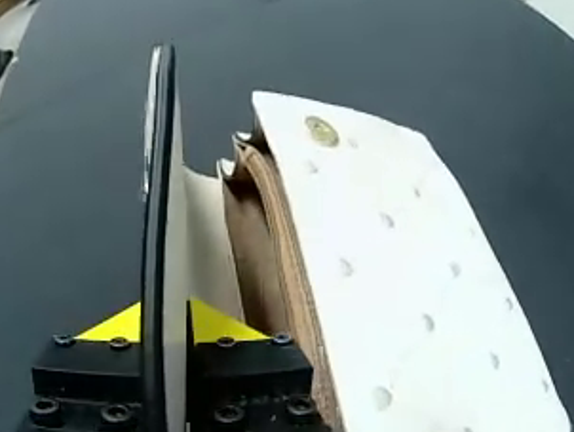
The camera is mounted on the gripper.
[INFO] depth to the bag near (400, 278): 5.7 inches
[INFO] distance to the point at (107, 294) minus distance to the point at (352, 229): 5.0 inches
[INFO] the point at (84, 326) depth estimate: 10.3 inches
